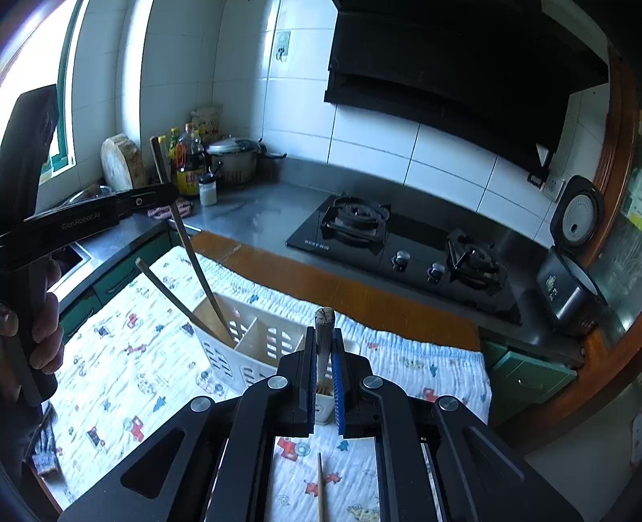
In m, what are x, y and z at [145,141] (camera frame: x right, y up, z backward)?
(-0.703, 0.531, -0.707)

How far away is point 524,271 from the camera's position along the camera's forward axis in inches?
30.65

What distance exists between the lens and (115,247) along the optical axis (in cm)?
56.9

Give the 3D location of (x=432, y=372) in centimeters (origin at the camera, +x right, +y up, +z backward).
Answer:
(20.6, -18.2, -39.5)

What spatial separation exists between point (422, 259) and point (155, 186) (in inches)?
28.15

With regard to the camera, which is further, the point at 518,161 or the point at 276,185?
the point at 276,185

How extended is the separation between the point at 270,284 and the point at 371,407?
0.48 meters

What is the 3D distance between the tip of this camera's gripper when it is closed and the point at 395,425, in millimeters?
77

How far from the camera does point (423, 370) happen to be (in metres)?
0.40

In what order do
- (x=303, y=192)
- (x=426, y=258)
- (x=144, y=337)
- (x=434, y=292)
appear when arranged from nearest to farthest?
(x=144, y=337) → (x=434, y=292) → (x=426, y=258) → (x=303, y=192)

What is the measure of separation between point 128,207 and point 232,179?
2.963ft

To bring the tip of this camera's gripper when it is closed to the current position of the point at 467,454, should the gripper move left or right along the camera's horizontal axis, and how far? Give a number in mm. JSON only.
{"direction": "right", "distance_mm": 35}

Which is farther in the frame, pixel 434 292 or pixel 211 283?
pixel 434 292

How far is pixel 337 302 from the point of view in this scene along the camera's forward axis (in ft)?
1.69

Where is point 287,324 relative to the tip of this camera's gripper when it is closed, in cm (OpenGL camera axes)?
(-3.9, -2.3, -15.3)

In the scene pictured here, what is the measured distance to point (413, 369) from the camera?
398 mm

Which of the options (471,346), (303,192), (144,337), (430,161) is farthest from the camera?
(303,192)

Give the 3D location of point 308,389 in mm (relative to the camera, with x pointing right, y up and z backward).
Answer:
(-4, -38, -74)

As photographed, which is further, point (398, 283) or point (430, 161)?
point (430, 161)

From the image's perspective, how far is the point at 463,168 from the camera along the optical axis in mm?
772

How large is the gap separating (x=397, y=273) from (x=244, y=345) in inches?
18.93

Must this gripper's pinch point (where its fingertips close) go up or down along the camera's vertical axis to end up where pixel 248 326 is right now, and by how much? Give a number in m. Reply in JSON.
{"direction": "down", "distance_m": 0.033}

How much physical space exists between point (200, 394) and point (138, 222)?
0.68 metres

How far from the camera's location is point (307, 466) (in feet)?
0.84

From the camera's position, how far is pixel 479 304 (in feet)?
1.94

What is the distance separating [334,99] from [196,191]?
2.027 ft

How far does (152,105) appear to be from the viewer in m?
0.64
